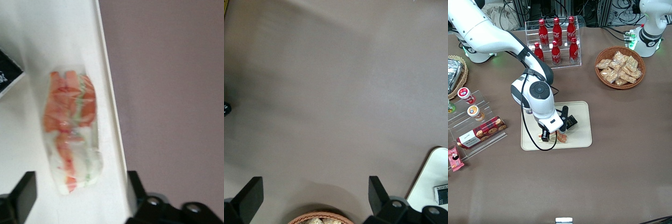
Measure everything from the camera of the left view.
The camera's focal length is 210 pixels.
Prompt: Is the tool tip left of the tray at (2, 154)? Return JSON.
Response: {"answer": false}

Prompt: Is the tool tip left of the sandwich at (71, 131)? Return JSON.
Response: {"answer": false}

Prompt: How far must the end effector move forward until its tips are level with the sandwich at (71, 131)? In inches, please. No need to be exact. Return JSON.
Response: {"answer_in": 3}

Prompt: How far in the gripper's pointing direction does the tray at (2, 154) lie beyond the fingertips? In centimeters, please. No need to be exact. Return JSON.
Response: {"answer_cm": 9}

